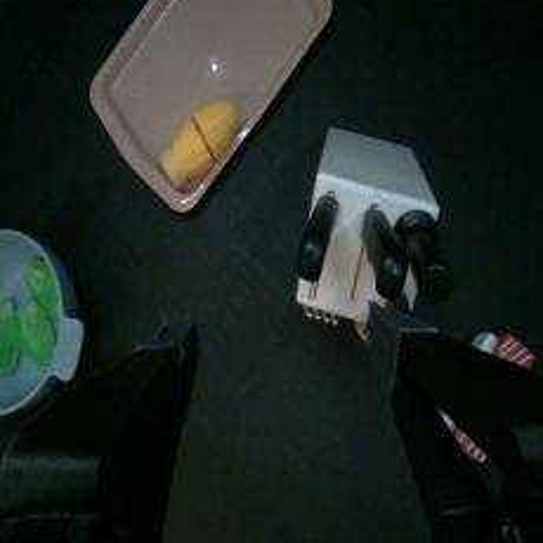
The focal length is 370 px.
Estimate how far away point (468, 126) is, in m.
0.332
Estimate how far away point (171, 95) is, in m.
0.373
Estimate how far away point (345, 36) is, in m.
0.359
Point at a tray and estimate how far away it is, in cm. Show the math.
Position in the image: (192, 46)
Edge pixels: (138, 19), (265, 110)
Span in pixels = sqrt((265 - 138)^2 + (110 - 19)^2) = 156 px
True span ≈ 15.6 cm
Distance from the camera = focal length * true span / span in pixels = 370 * 15.6 / 156 = 37.0 cm
